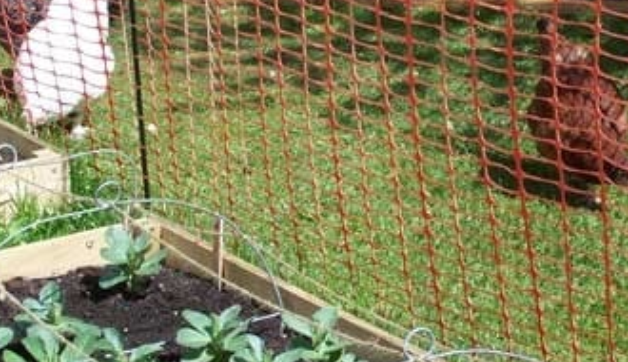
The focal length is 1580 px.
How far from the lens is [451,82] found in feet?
22.5

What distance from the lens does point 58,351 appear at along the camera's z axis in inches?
148

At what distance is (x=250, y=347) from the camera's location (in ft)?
12.3

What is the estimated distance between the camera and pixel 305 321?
3.83m

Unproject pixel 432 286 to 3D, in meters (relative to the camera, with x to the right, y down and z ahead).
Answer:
(0.33, 0.30, 4.41)

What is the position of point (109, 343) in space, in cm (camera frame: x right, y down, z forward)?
(-48, 39, 380)

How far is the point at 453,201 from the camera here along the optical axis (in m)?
4.15

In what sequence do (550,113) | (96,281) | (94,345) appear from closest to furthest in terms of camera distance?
(94,345) < (96,281) < (550,113)

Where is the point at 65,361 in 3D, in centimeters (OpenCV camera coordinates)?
(-57, 42, 372)

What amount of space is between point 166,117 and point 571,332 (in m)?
2.54

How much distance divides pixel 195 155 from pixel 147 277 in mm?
1223

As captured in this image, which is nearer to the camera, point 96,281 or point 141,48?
point 96,281

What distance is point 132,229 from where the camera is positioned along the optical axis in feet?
14.9

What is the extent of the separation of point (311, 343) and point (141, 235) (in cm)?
85

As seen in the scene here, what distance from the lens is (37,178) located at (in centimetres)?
520

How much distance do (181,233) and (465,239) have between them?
3.42ft

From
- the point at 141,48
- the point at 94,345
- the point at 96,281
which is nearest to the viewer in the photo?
the point at 94,345

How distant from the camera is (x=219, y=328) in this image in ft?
12.6

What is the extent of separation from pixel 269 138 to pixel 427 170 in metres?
0.73

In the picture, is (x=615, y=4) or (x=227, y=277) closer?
(x=227, y=277)

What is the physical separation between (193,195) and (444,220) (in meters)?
0.87

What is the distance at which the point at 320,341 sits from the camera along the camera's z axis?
148 inches

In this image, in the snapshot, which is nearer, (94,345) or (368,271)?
(94,345)
